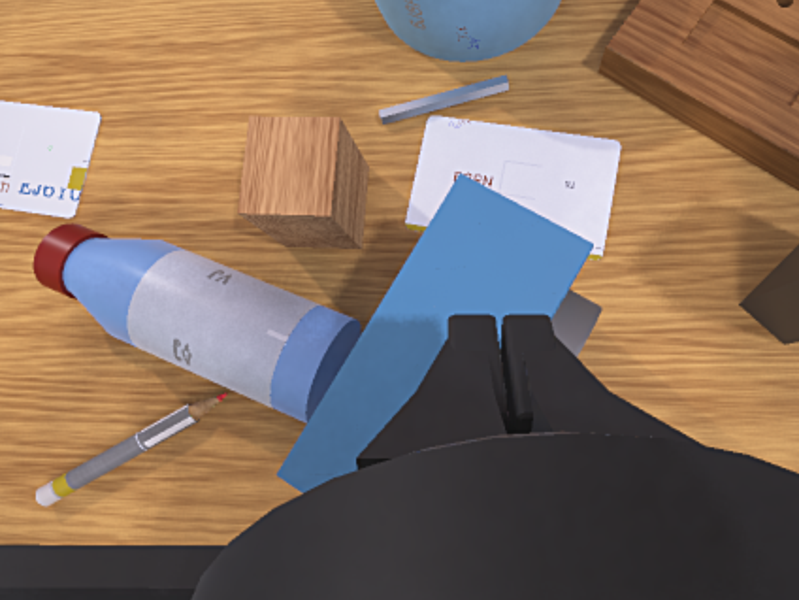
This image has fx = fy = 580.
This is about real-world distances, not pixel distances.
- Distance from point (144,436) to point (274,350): 8.6 cm
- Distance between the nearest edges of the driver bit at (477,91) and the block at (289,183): 2.0 cm
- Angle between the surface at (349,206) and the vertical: 0 deg
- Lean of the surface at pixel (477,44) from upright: 5 deg
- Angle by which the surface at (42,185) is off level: 0 deg
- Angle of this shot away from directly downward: 14 deg
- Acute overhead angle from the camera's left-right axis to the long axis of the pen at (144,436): 28 deg
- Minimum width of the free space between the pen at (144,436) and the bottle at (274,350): 1.1 cm
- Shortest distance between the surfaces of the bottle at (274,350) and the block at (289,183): 1.9 cm
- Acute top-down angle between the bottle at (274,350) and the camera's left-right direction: 23 deg
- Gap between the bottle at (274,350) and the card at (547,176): 5.0 cm
